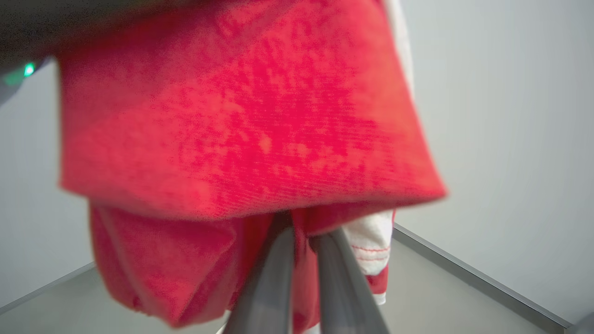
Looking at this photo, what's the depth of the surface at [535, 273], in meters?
approximately 0.494 m
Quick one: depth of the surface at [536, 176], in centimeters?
approximately 44.2 cm
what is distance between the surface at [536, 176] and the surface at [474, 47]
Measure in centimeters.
approximately 29.1 cm
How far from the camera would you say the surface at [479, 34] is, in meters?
approximately 0.427 m
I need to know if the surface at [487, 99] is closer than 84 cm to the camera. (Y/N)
Y
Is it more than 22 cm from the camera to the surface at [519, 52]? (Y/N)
Y
